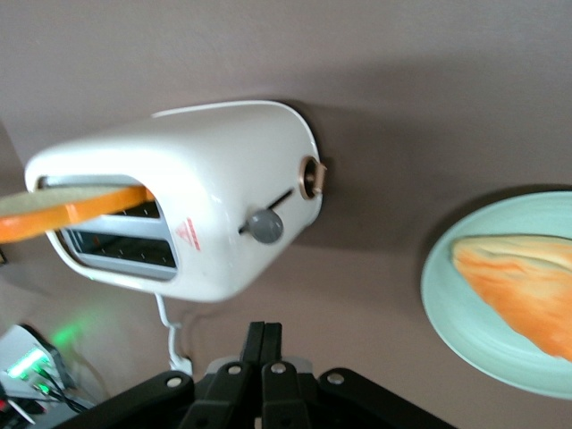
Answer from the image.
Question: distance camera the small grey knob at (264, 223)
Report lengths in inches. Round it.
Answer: 9 in

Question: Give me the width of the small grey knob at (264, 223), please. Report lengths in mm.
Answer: 23 mm

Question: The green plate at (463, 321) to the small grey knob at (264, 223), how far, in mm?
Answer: 242 mm

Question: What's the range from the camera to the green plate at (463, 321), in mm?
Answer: 336 mm

